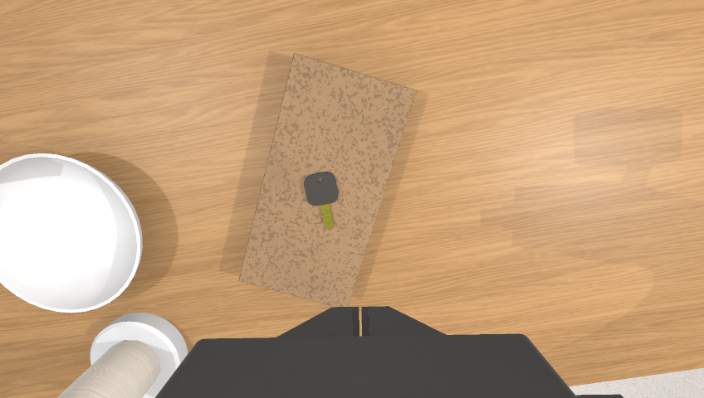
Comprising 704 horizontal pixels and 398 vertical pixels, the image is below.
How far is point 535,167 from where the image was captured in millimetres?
335

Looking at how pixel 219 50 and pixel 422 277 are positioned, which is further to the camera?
pixel 422 277

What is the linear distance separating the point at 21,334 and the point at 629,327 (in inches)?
24.63

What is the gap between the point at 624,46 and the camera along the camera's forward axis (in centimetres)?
31.2

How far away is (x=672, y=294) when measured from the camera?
0.36 meters

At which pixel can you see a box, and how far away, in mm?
(338,143), 304 mm

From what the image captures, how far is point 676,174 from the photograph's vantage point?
0.34m

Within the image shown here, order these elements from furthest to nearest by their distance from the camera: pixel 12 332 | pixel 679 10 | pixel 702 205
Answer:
pixel 12 332
pixel 702 205
pixel 679 10

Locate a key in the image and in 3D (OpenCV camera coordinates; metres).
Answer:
(322, 194), at (-0.025, -0.004, 0.310)

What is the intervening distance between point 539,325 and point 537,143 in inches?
7.28

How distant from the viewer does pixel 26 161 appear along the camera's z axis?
1.000 ft

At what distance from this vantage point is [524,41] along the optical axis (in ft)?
1.02

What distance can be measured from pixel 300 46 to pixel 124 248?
25.3 cm

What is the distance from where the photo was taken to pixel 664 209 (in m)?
0.34

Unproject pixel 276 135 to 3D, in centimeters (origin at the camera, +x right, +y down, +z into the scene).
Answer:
(-6.4, -5.3, 30.3)

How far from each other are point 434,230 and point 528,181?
0.10 m

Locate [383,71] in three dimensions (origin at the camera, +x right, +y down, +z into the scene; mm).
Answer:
(28, -112, 318)

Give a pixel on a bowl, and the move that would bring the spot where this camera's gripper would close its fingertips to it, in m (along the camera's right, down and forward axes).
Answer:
(65, 234), offset (-0.278, -0.004, 0.231)

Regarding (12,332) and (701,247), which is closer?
(701,247)

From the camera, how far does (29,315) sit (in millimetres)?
370
